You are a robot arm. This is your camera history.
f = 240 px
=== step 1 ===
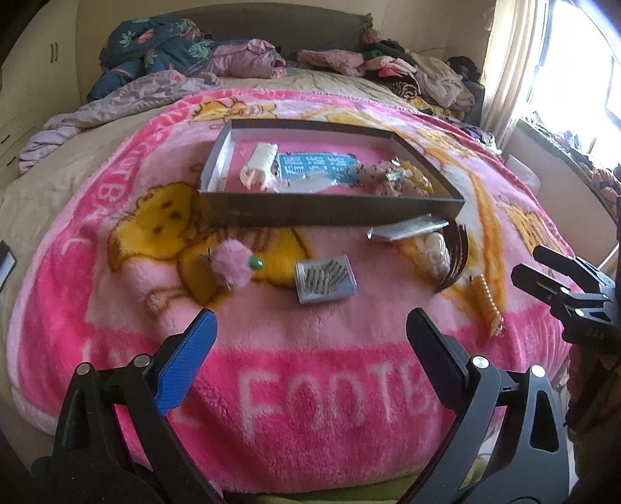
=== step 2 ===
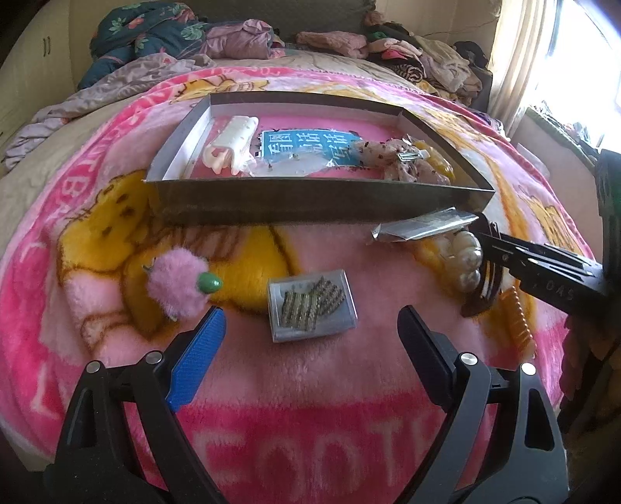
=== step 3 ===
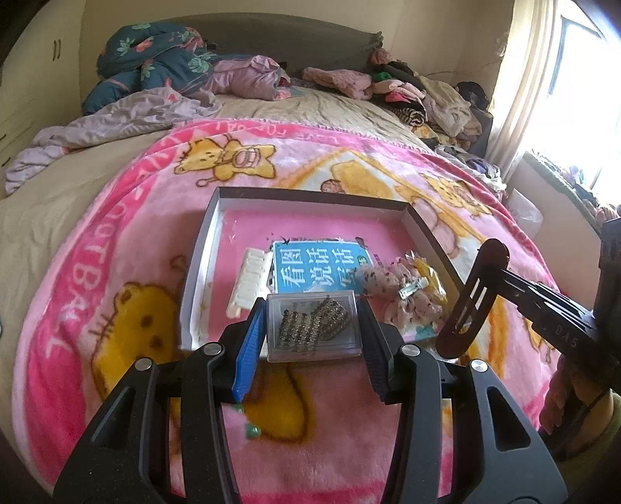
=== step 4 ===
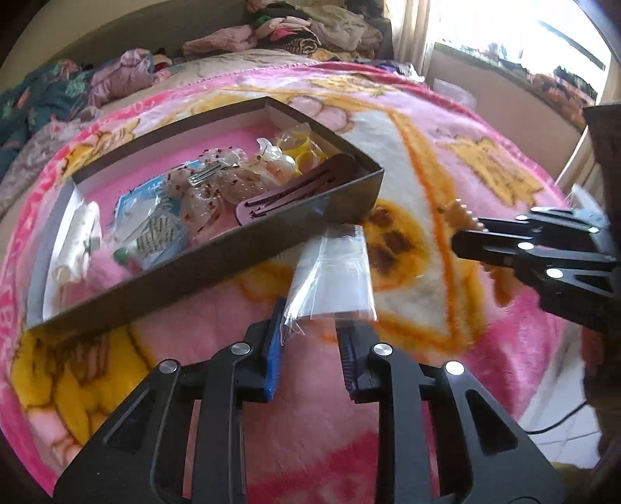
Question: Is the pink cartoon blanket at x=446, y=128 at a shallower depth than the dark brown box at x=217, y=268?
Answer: No

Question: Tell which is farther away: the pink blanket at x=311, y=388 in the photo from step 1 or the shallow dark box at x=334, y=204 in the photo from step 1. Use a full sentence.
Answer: Ranking the pink blanket at x=311, y=388 in the photo from step 1 and the shallow dark box at x=334, y=204 in the photo from step 1 by depth, the farther comes out as the shallow dark box.

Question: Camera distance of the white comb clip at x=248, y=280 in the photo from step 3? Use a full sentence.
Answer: The white comb clip at x=248, y=280 in the photo from step 3 is at a depth of 20.3 cm.

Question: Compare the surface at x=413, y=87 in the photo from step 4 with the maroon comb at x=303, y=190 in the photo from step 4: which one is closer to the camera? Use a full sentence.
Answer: Of the surface at x=413, y=87 in the photo from step 4 and the maroon comb at x=303, y=190 in the photo from step 4, the one in front from the camera's view is the maroon comb at x=303, y=190 in the photo from step 4.

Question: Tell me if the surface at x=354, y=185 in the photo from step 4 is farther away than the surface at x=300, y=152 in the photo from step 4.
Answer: No

